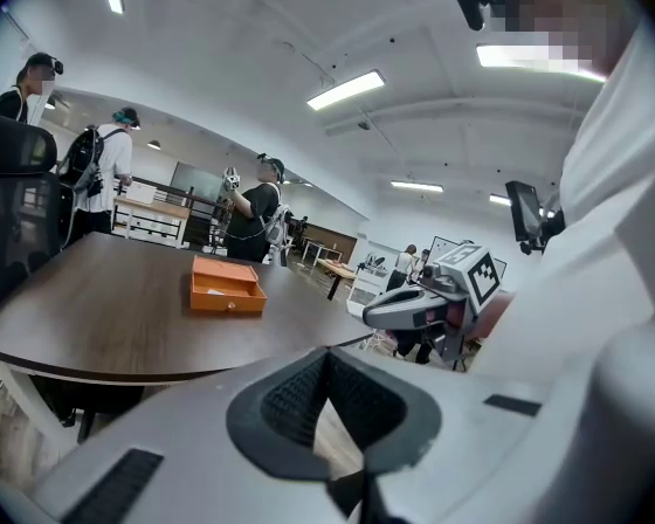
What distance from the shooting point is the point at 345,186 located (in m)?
4.629

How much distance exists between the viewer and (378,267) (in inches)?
204.75

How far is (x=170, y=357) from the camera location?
0.257 metres

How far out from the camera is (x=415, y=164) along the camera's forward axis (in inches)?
140.19

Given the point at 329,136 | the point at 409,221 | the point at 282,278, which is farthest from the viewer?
the point at 409,221

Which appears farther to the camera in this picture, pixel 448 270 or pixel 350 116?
pixel 350 116

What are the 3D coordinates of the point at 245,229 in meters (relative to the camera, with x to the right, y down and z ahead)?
(-0.651, -0.256, 1.303)

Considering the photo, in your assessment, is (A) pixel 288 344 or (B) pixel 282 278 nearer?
(A) pixel 288 344

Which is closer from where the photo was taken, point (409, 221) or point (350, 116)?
point (350, 116)

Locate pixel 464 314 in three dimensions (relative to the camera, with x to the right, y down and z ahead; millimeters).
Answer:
(166, 63, 179)

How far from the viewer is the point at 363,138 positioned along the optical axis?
11.212ft

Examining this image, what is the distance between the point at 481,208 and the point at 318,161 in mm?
4201

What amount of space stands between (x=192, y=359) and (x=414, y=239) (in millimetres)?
5232

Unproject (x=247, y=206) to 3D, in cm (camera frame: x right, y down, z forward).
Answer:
(-60.4, -42.2, 122.8)

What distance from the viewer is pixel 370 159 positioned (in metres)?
4.157

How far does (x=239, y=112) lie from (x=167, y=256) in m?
3.322

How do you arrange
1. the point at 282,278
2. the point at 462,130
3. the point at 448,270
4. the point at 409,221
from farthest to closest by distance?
the point at 409,221
the point at 462,130
the point at 282,278
the point at 448,270

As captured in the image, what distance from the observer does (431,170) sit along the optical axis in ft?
11.464

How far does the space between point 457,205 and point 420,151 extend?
1923mm

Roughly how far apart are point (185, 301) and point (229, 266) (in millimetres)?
262

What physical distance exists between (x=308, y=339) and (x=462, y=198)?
16.852 ft

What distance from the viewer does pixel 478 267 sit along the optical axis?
0.183 meters

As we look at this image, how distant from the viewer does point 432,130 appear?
2.397 meters
